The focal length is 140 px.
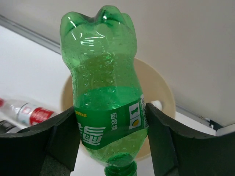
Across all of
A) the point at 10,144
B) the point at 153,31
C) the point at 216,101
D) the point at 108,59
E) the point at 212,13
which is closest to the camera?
the point at 10,144

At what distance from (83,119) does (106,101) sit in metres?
0.021

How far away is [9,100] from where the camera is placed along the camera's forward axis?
435mm

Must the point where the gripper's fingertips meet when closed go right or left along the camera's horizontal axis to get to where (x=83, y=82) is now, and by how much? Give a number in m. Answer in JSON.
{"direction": "left", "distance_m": 0.022}

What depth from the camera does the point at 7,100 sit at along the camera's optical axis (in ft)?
1.430

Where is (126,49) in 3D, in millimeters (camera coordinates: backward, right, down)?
(-109, 4, -28)

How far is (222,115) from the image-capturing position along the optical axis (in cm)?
53.5

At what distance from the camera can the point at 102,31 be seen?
104mm

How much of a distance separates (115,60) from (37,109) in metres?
0.414

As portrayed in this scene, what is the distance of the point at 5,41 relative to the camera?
611mm

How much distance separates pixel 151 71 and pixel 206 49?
0.543 ft

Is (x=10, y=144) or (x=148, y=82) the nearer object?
(x=10, y=144)

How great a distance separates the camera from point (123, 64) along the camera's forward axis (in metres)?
0.109

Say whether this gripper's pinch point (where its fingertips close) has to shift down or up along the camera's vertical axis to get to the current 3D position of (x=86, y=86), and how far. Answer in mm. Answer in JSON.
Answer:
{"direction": "up", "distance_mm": 19}

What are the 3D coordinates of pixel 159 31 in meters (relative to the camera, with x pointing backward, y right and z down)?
(-0.397, 0.107, -0.154)

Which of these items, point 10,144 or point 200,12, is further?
point 200,12

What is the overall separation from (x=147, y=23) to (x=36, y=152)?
0.404 m

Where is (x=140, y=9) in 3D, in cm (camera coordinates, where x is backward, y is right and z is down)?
(-37.6, 5.1, -20.2)

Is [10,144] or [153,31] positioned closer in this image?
[10,144]

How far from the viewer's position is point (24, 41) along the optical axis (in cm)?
62.9

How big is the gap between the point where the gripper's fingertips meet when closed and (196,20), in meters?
0.316

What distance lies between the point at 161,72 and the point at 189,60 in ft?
0.357

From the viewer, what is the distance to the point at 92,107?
0.333ft

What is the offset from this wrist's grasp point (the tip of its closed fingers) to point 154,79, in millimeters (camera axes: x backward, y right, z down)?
(-207, 90, -37)

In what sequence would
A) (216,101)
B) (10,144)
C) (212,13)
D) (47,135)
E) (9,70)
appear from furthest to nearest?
1. (9,70)
2. (216,101)
3. (212,13)
4. (47,135)
5. (10,144)

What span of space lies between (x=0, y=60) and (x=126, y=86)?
2.178 feet

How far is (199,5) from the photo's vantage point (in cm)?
31.2
